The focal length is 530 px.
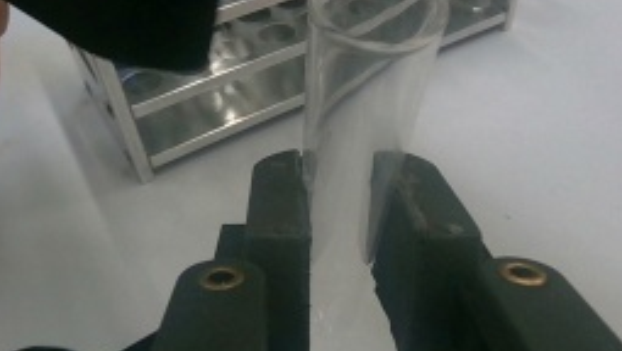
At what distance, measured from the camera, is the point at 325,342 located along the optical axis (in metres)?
0.191

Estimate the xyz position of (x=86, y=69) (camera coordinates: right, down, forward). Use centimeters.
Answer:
(-10.6, -5.0, 25.1)

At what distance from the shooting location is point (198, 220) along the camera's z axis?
23.6cm

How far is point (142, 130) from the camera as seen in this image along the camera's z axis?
0.814ft

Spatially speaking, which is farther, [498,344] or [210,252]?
[210,252]

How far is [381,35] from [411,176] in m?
0.027

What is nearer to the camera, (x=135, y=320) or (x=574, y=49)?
(x=135, y=320)

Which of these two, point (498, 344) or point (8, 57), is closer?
point (498, 344)

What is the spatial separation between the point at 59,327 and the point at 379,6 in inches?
7.24

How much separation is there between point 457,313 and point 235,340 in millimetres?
37

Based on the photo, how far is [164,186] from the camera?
0.253m

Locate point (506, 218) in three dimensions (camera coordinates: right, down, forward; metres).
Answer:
(0.084, 0.019, 0.229)

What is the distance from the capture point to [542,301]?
0.067 metres

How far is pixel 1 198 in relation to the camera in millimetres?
252

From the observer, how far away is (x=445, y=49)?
324 mm

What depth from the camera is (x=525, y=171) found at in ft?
0.814

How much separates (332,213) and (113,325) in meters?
0.148
